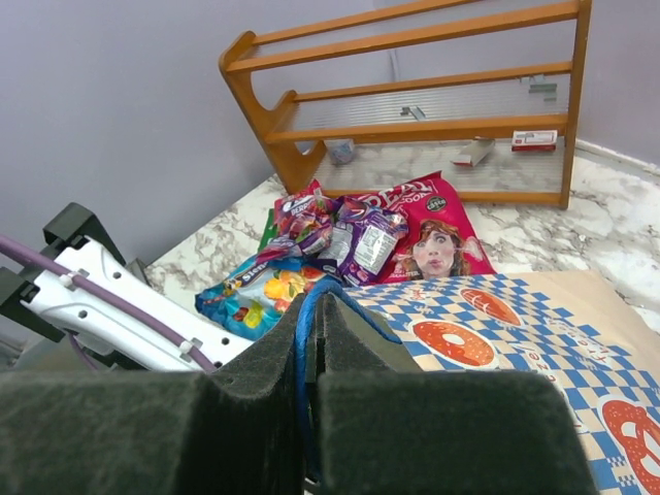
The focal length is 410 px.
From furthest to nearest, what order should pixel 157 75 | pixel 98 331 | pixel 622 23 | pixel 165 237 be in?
pixel 165 237 > pixel 157 75 > pixel 622 23 > pixel 98 331

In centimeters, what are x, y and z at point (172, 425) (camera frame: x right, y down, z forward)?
(-1.2, 1.4, 3.1)

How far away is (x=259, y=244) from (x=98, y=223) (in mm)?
474

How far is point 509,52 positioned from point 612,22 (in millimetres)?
167

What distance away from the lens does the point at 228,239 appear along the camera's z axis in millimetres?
828

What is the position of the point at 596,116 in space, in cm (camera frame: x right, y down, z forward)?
(42.2, -21.3, 64.0)

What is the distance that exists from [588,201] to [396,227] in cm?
29.1

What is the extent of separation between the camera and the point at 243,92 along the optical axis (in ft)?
2.14

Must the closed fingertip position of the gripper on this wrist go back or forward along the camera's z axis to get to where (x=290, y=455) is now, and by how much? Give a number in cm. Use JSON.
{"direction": "back", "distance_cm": 8.8}

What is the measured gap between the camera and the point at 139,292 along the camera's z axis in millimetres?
295

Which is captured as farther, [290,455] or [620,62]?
[620,62]

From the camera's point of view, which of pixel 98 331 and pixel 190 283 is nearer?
pixel 98 331

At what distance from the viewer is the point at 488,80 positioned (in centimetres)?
61.9

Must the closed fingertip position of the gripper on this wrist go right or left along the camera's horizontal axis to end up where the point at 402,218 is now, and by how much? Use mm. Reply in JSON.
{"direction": "right", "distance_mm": 112}

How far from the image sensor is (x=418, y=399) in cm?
3.2

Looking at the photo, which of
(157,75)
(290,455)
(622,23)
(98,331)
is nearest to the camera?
(290,455)

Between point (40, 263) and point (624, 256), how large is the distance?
2.088 ft

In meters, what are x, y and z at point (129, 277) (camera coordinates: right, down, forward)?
(-0.150, 0.021, 0.299)

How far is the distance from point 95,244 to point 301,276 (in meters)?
0.35

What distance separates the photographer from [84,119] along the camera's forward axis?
697 millimetres

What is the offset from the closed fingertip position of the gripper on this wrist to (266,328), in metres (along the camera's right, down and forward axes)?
(-0.089, 0.097, 0.445)

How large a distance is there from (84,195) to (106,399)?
0.86m

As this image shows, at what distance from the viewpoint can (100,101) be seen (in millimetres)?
698

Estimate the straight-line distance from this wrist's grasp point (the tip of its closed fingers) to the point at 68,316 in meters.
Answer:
0.22

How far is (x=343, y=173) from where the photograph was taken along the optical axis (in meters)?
0.84

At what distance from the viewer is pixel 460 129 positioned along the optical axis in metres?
0.56

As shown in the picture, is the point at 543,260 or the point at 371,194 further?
the point at 371,194
